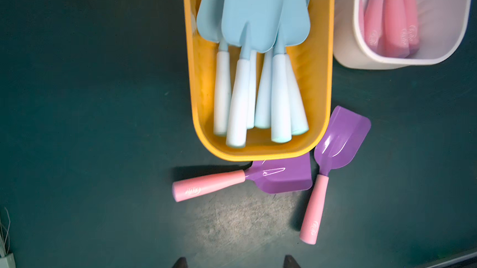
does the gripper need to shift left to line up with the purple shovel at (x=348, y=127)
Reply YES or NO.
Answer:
NO
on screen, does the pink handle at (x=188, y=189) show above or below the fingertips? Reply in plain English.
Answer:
The pink handle at (x=188, y=189) appears above the fingertips in the frame.
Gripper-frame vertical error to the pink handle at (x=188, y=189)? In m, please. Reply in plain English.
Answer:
The gripper should go 0.069 m down.
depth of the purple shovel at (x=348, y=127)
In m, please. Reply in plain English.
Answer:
About 0.292 m from the camera.
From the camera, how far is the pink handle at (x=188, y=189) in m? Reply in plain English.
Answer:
It's about 0.248 m away.
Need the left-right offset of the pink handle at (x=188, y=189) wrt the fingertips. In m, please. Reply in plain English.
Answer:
Should be 0.064 m to the left.
